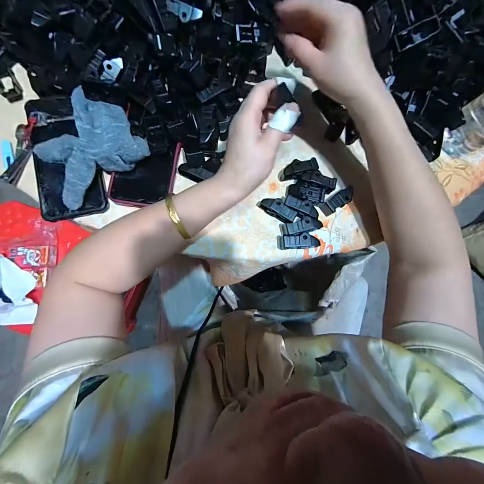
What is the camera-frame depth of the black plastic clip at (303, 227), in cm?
32.5
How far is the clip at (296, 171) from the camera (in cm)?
34.0
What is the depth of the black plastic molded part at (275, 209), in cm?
32.6
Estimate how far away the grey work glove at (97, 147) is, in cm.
29.3
